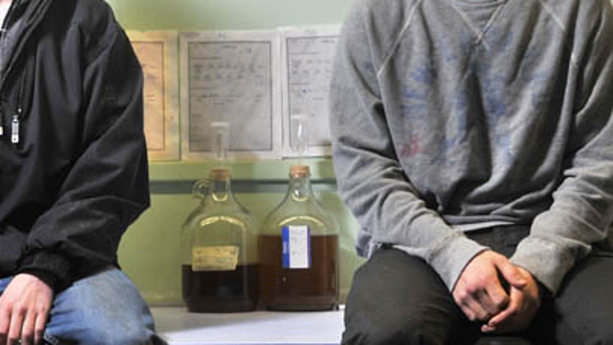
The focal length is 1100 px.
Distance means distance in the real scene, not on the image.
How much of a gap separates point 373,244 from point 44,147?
57cm

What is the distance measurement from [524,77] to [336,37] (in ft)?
1.68

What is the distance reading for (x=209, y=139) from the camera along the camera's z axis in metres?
2.24

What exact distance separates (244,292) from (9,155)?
549 mm

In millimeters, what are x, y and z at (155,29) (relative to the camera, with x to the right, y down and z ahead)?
(-310, -293, 2232)

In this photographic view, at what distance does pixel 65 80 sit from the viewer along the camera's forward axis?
1.86 metres

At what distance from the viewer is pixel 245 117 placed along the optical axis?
224cm

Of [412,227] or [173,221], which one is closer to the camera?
[412,227]

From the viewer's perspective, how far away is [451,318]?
164cm

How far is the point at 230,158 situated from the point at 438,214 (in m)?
0.56

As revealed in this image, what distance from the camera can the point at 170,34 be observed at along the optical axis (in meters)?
2.23

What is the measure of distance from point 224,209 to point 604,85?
75cm

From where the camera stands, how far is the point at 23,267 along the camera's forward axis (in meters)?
1.72

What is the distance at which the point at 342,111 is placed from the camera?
74.4 inches

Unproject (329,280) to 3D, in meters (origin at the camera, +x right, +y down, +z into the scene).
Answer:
(0.04, 0.21, 2.12)

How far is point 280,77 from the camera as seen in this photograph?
2.24 meters

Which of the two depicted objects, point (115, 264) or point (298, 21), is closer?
point (115, 264)

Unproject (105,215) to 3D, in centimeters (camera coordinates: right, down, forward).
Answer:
(-33, 7, 178)

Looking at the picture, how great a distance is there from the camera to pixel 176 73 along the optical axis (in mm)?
2233

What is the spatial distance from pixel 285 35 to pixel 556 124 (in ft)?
2.10

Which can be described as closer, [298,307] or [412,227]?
[412,227]
